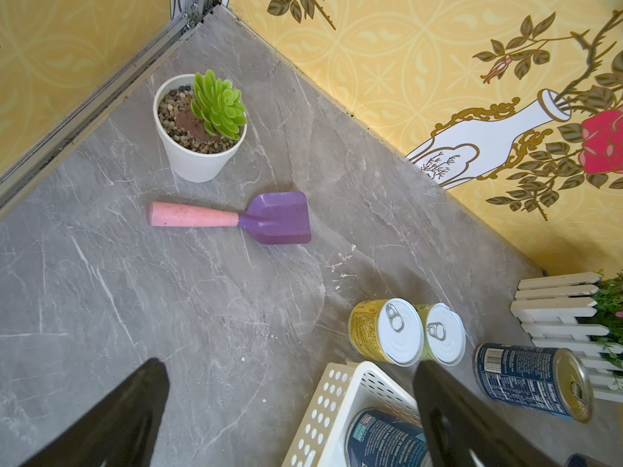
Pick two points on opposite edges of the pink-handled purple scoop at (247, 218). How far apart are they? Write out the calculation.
Real span ≈ 19.8 cm
Opposite edges: (149, 221), (308, 217)
Apparent span = √((308 - 149)² + (221 - 217)²) = 159 px
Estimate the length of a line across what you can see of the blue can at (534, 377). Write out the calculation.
Real span ≈ 8.5 cm
Opposite edges: (527, 407), (543, 347)
Apparent span = √((543 - 527)² + (407 - 347)²) = 62 px
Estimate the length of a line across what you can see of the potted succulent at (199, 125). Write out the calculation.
Real span ≈ 8.5 cm
Opposite edges: (161, 138), (245, 111)
Apparent span = √((245 - 161)² + (138 - 111)²) = 88 px
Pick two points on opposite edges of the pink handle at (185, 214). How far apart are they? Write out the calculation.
Real span ≈ 10.1 cm
Opposite edges: (148, 213), (238, 217)
Apparent span = √((238 - 148)² + (217 - 213)²) = 90 px
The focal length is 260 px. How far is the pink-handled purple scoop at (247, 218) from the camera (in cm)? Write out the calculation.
Depth = focal length · real span / apparent span = 260 · 19.8 / 159 = 32.4 cm
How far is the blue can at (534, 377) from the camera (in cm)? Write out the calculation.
Depth = focal length · real span / apparent span = 260 · 8.5 / 62 = 35.6 cm
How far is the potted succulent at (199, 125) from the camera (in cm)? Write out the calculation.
Depth = focal length · real span / apparent span = 260 · 8.5 / 88 = 25.1 cm
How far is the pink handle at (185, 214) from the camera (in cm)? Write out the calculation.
Depth = focal length · real span / apparent span = 260 · 10.1 / 90 = 29.2 cm
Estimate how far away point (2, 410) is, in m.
0.220
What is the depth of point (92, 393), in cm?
24.5
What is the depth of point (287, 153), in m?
0.411
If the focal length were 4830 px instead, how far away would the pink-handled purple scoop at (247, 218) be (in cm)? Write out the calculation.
Depth = focal length · real span / apparent span = 4830 · 19.8 / 159 = 601.5 cm
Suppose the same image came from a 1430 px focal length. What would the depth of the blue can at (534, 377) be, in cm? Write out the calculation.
Depth = focal length · real span / apparent span = 1430 · 8.5 / 62 = 196.0 cm
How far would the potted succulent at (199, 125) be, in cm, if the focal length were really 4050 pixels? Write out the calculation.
Depth = focal length · real span / apparent span = 4050 · 8.5 / 88 = 391.2 cm
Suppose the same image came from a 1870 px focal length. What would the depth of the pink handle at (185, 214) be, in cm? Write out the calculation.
Depth = focal length · real span / apparent span = 1870 · 10.1 / 90 = 209.9 cm
